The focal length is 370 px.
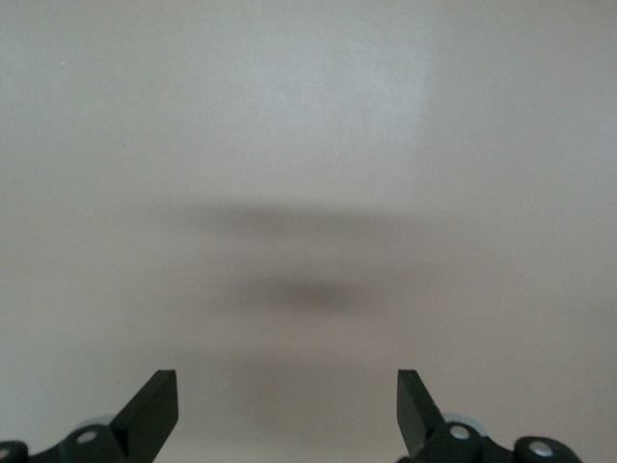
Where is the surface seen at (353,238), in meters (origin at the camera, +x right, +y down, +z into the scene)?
(0.048, 0.003, 0.427)

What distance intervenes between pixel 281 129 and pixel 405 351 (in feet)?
0.985

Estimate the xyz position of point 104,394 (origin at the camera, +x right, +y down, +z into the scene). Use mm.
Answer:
(-266, 205, 477)

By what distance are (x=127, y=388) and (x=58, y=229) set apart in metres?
0.216

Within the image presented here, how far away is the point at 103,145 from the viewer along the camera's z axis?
1.340 feet

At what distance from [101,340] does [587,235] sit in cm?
59.0

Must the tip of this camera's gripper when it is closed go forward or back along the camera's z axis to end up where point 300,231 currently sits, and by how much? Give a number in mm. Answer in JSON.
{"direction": "forward", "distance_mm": 262}

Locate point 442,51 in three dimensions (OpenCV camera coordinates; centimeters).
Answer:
(13.4, -19.0, 38.2)

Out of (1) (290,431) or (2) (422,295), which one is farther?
(1) (290,431)

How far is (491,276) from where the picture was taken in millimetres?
434

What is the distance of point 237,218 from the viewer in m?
0.424

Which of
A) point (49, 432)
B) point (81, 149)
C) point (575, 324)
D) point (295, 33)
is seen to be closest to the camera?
point (295, 33)

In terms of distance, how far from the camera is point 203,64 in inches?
15.35

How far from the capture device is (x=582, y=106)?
1.280ft

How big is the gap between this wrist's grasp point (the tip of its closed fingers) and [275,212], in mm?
274

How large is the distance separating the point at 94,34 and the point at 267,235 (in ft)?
0.903

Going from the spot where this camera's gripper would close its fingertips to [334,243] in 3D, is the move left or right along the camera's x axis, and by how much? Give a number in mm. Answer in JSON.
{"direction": "right", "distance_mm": 36}

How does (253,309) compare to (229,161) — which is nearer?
(229,161)

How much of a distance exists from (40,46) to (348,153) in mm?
341

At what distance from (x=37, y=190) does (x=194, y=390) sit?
0.301m

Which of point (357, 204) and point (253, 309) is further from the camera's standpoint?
point (253, 309)

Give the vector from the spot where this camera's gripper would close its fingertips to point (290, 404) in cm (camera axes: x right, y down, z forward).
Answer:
(-1.6, 15.4, 31.2)

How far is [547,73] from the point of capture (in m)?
0.384

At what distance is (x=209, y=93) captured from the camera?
39.6 cm

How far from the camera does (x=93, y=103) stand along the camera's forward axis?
15.69 inches

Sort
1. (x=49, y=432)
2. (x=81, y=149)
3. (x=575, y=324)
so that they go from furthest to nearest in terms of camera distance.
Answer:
(x=49, y=432) → (x=575, y=324) → (x=81, y=149)

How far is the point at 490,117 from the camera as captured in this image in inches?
15.55
